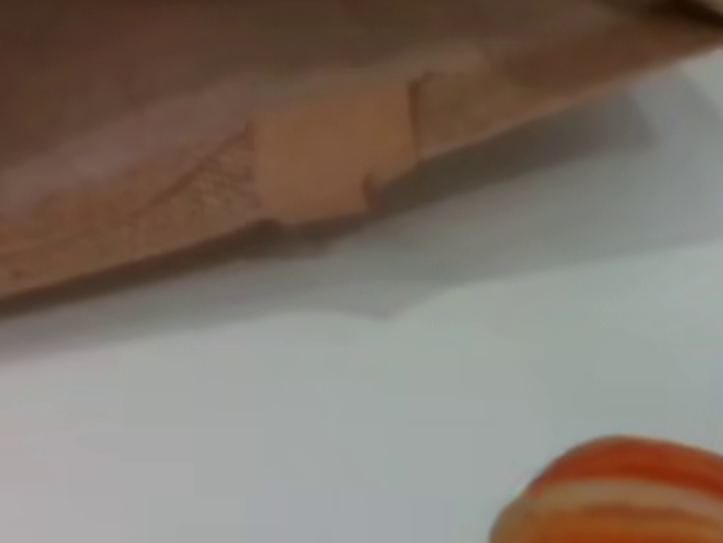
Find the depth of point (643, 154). around 34.9 cm
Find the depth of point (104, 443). around 28.2 cm
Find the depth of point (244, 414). around 28.7 cm
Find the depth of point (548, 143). around 35.3 cm
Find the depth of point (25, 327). around 30.7 cm
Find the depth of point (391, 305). around 31.0 cm
